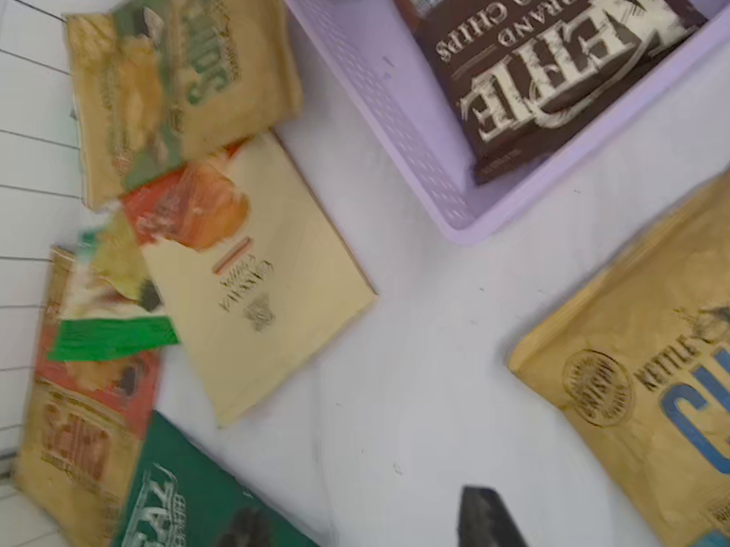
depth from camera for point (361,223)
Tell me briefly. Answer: The estimated depth of point (361,223) from the camera is 46.9 centimeters.
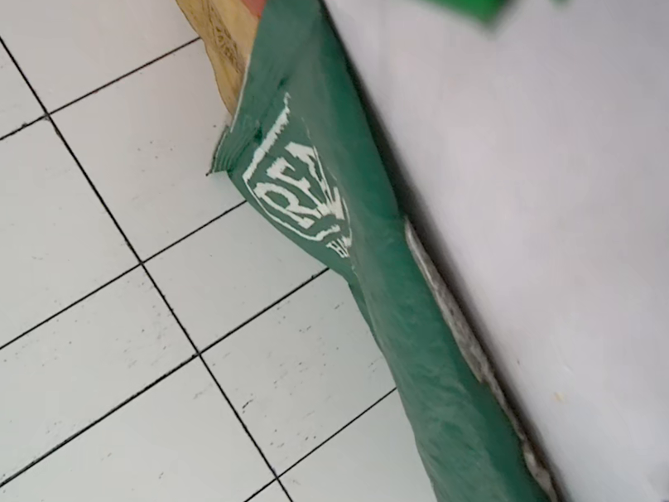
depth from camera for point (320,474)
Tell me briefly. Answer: The estimated depth of point (320,474) from the camera is 36.7 centimeters.
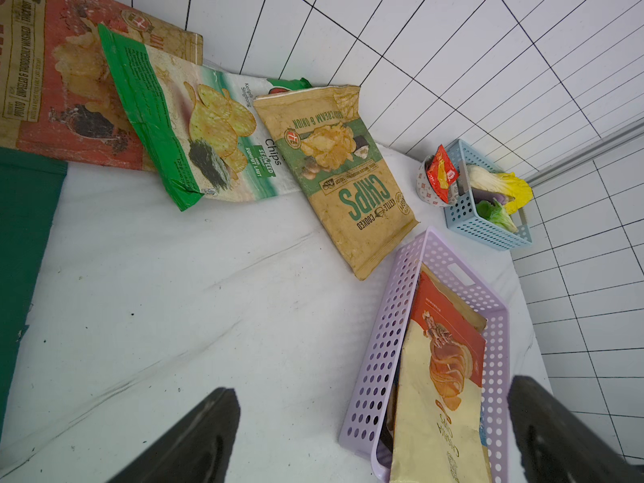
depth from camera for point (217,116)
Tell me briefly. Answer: The estimated depth of point (217,116) from the camera is 38.9 centimeters.
